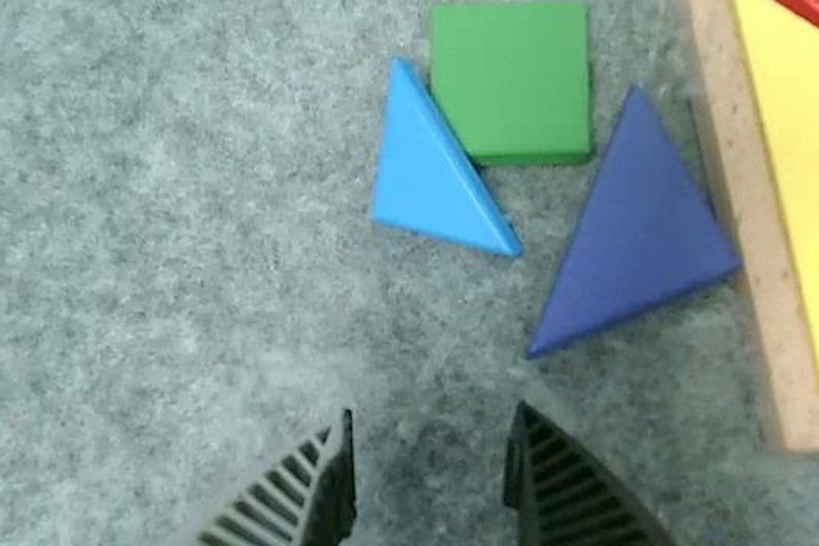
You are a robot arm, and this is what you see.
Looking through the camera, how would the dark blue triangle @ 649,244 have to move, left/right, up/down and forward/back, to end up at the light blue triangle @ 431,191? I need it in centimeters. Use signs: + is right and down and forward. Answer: [-4.6, -1.2, 0.3]
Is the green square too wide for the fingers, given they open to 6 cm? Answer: No.
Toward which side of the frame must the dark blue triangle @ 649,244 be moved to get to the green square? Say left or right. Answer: left
